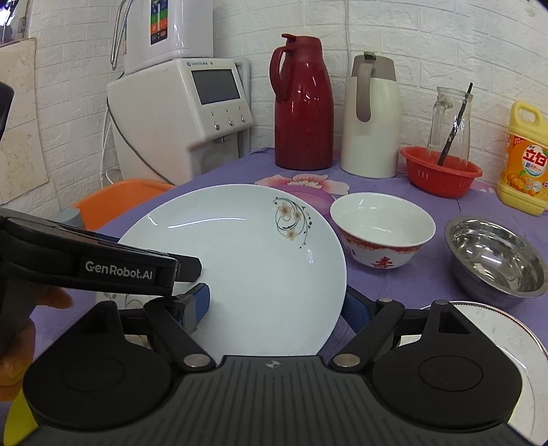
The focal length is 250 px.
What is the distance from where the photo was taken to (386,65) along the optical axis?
0.39 metres

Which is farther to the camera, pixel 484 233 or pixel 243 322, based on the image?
pixel 484 233

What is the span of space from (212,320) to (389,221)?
0.741 ft

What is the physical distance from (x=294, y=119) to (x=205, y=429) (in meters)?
0.53

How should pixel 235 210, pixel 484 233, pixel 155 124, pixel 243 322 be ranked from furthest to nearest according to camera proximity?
pixel 155 124 → pixel 484 233 → pixel 235 210 → pixel 243 322

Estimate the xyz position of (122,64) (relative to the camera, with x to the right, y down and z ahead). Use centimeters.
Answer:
(-57.4, -60.3, 70.4)

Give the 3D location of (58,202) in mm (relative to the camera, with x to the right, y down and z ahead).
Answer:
(-743, -72, 645)

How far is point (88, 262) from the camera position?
72 millimetres

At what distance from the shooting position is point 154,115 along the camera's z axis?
0.58 meters

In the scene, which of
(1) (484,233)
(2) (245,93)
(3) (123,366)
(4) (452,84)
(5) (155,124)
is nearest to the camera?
(3) (123,366)

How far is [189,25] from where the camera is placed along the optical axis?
476 millimetres

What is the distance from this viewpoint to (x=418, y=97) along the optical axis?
47.8 cm

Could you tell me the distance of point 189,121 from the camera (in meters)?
0.54

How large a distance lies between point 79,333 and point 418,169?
1.656ft

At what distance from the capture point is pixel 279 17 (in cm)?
52.7

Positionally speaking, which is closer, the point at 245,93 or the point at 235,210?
the point at 235,210

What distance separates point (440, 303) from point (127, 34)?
898 millimetres

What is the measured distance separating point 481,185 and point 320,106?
426mm

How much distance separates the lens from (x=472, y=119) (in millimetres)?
428

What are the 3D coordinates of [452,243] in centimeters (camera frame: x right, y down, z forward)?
(17.4, 1.9, 20.4)

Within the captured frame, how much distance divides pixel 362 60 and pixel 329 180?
0.26m

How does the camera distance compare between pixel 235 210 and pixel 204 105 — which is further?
pixel 204 105

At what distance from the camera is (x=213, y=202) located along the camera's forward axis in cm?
18.3
